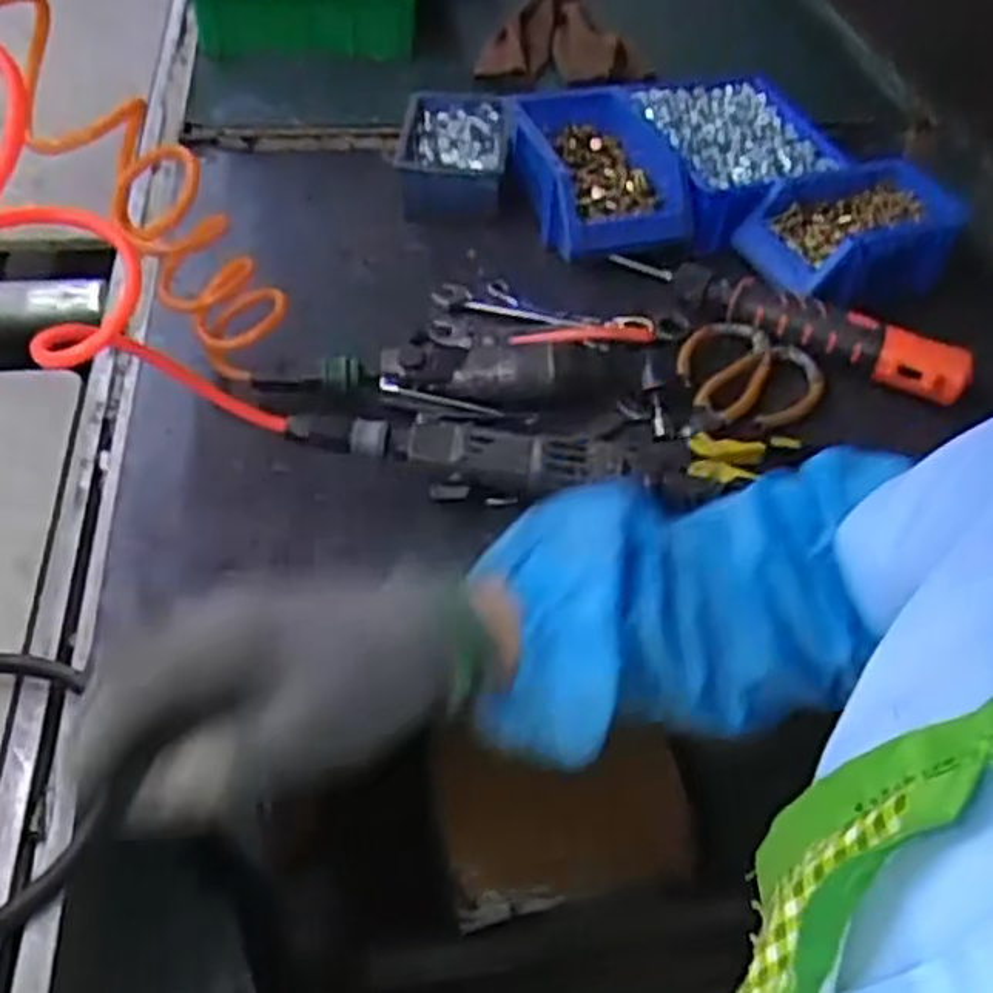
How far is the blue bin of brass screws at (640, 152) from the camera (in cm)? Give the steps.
Opposite edges: (517, 174), (683, 174)
Real size ≈ 14.1 cm
Apparent size = 683 − 517 = 166 px
Focal length ≈ 1040 px
Depth = focal length × real size ÷ apparent size = 1040 × 14.1 ÷ 166 = 88.3 cm
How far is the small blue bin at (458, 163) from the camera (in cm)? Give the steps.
Opposite edges: (450, 93), (450, 219)
Real size ≈ 11.3 cm
Apparent size = 219 − 93 = 126 px
Depth = focal length × real size ÷ apparent size = 1040 × 11.3 ÷ 126 = 93.3 cm
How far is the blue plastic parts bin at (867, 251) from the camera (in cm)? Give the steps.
Opposite edges: (739, 255), (965, 204)
Real size ≈ 18.8 cm
Apparent size = √((965 − 739)² + (255 − 204)²) = 232 px
Depth = focal length × real size ÷ apparent size = 1040 × 18.8 ÷ 232 = 84.3 cm
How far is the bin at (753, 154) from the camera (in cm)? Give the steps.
Opposite edges: (650, 84), (721, 249)
Real size ≈ 15.8 cm
Apparent size = √((721 − 650)² + (249 − 84)²) = 180 px
Depth = focal length × real size ÷ apparent size = 1040 × 15.8 ÷ 180 = 91.3 cm
